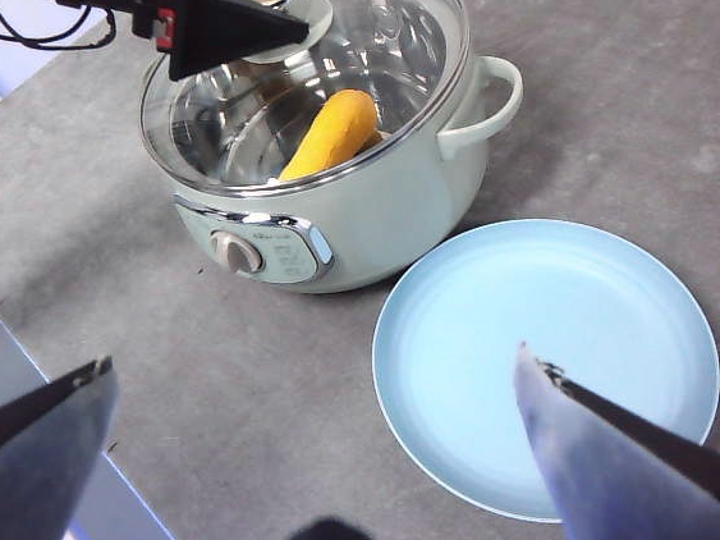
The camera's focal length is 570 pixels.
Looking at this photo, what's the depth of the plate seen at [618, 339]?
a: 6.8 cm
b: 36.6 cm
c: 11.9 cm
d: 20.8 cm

b

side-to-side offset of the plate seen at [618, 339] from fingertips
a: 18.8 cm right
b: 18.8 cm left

a

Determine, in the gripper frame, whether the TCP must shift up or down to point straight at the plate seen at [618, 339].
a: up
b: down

b

